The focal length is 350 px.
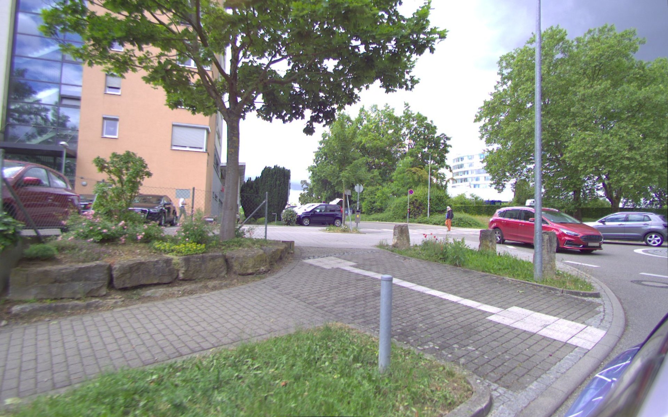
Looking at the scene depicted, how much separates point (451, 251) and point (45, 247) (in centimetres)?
770

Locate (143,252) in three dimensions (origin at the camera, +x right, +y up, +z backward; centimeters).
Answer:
(-312, -78, -579)

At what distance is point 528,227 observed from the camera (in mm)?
13907

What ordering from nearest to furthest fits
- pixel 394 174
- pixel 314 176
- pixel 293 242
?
pixel 293 242, pixel 394 174, pixel 314 176

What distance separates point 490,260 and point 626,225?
13.9 meters

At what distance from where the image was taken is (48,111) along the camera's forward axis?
78.4 feet

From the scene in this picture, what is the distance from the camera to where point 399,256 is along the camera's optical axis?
8.42 meters

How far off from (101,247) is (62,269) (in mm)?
845

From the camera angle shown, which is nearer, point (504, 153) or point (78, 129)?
point (78, 129)

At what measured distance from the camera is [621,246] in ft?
47.9

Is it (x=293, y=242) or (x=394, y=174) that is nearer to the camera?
(x=293, y=242)

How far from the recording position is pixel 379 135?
47484 mm

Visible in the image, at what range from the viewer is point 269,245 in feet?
24.4

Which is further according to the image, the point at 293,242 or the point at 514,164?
the point at 514,164

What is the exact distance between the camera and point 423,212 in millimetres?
32014

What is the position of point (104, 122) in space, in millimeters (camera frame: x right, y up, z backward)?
(-14315, 5036, -21932)

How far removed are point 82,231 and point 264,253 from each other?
9.90ft

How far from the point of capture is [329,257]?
8001 mm

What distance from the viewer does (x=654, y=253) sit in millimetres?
12452

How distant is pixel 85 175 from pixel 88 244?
172 centimetres

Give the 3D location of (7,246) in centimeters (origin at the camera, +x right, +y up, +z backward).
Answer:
(-401, -51, -430)

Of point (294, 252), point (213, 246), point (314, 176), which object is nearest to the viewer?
point (213, 246)

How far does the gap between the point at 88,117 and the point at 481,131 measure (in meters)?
37.7
